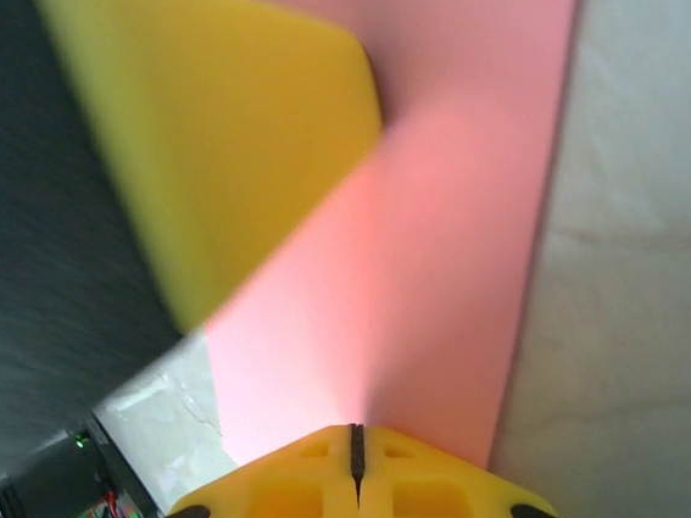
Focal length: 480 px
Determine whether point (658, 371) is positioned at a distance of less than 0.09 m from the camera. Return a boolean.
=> true
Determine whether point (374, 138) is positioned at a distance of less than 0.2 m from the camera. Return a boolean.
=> true
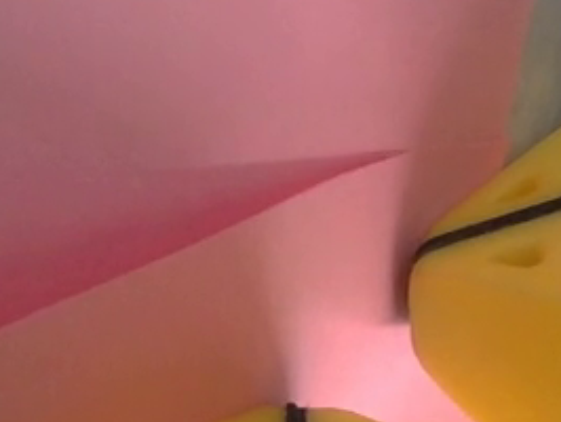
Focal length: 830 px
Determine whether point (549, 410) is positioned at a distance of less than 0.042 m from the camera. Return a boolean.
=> false
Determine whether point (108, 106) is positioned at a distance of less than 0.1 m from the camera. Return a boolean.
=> true
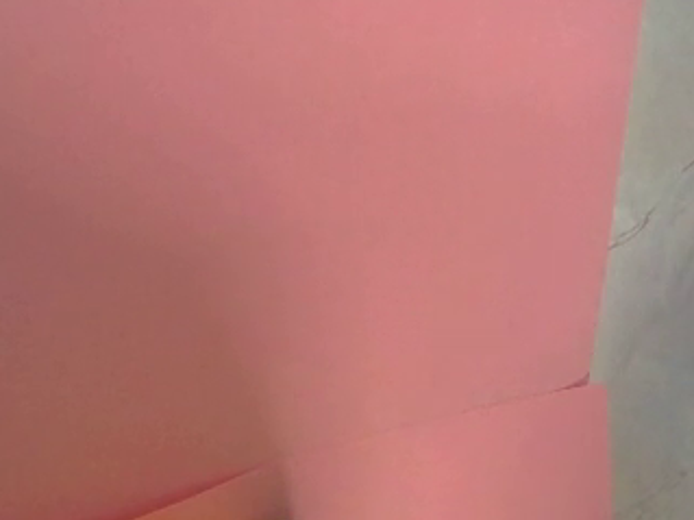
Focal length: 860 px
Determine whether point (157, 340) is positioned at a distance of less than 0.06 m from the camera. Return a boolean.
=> false
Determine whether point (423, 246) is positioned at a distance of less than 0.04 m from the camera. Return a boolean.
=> false
